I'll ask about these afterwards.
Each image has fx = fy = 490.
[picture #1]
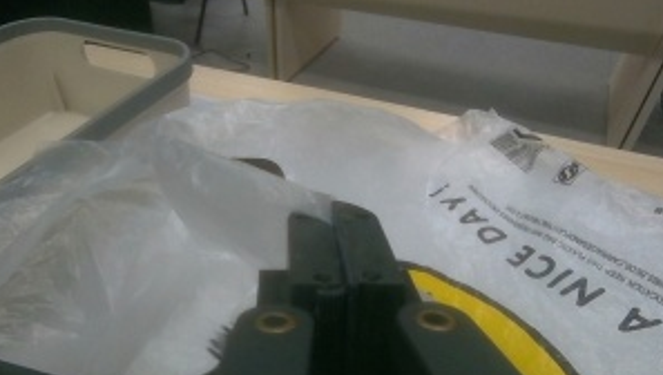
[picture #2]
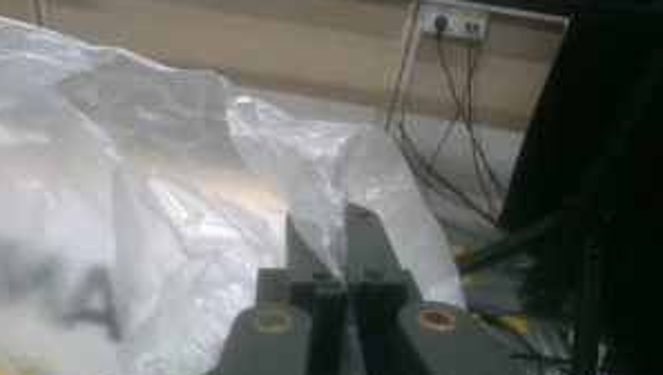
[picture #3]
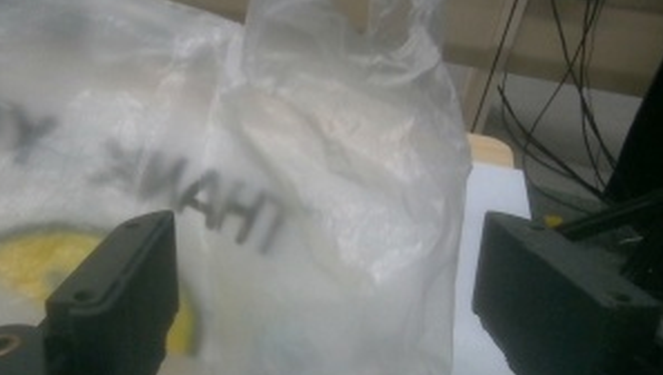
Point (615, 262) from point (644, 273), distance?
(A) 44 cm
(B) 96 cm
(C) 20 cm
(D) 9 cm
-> D
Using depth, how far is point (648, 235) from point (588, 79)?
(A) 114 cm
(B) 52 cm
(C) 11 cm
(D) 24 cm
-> B
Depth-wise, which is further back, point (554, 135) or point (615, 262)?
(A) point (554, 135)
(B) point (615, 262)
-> A
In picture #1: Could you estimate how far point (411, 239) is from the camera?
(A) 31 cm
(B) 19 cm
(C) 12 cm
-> A
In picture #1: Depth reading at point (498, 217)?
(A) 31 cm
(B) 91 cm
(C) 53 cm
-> A
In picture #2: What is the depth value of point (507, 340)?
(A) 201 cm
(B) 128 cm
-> B
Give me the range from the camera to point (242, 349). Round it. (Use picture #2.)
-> 6 cm
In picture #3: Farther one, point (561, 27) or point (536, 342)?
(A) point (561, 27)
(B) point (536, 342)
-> A
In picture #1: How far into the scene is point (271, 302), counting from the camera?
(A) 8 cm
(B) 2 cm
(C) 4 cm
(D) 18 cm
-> A
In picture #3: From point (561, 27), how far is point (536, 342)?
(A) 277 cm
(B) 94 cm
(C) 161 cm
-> C
